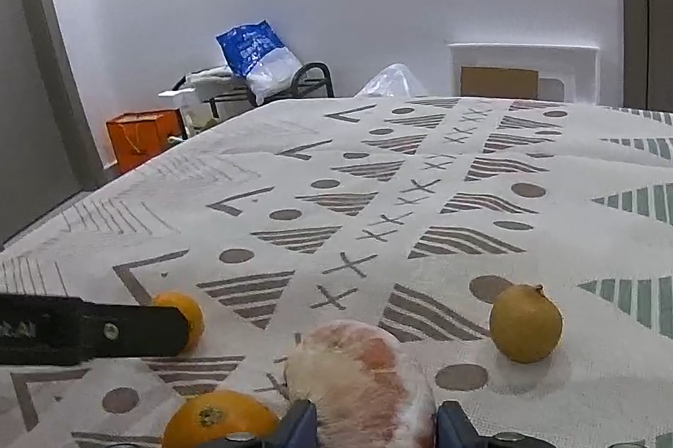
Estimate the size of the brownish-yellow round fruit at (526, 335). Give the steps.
Real size ≈ 2.6 cm
Edge pixels: (526, 285), (526, 363)
Size in the image = 363 - 285 = 78 px
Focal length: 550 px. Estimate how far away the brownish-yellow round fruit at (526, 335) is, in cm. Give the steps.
Depth = focal length · real size / size in the image = 550 · 2.6 / 78 = 18.3 cm
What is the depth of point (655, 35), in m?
1.25
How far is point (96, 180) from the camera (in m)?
2.45
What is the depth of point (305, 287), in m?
0.23
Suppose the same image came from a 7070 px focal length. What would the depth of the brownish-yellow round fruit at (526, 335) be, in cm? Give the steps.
Depth = focal length · real size / size in the image = 7070 · 2.6 / 78 = 235.7 cm
